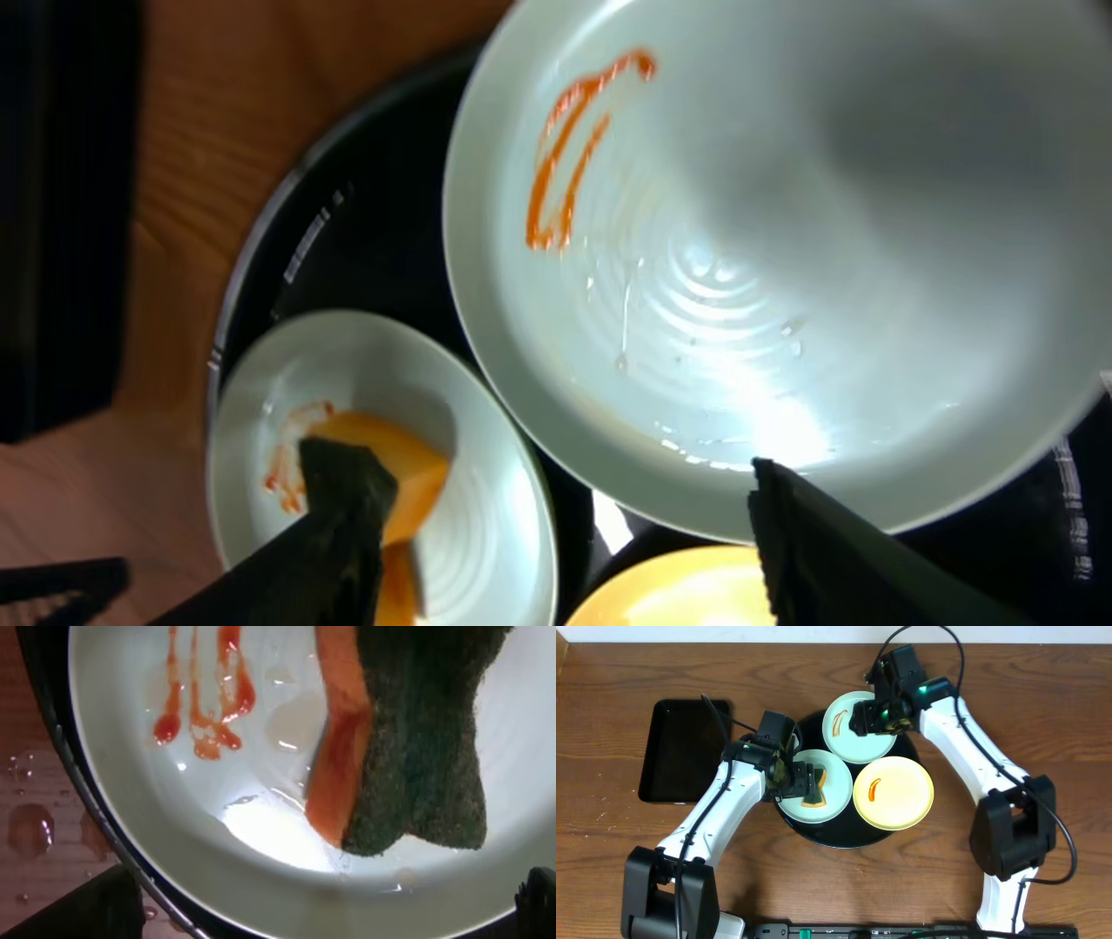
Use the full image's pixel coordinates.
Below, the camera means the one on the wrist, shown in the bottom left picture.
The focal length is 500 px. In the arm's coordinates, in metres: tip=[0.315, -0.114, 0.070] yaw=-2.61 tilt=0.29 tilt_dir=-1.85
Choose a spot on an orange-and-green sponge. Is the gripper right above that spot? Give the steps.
Orange-and-green sponge: pixel (412, 692)
Where the gripper would land: (279, 758)
Error right in the picture: about 0.033 m
Error up in the picture: about 0.029 m
Picture right, in the arm's axes = (cos(yaw), sin(yaw)) = (cos(-2.61), sin(-2.61)) = (-0.862, -0.507)
Picture up, in the arm's axes = (-sin(yaw), cos(yaw)) = (0.507, -0.862)
Move = error right * picture right + error up * picture up = 0.033 * (-0.862, -0.507) + 0.029 * (0.507, -0.862) = (-0.014, -0.042) m
Goal = tip + move = (0.315, -0.114) + (-0.014, -0.042) = (0.301, -0.156) m
Length of the move = sqrt((-0.014)^2 + (-0.042)^2) = 0.044 m
Lined up (within 0.02 m)? 0.044 >= 0.02, so no
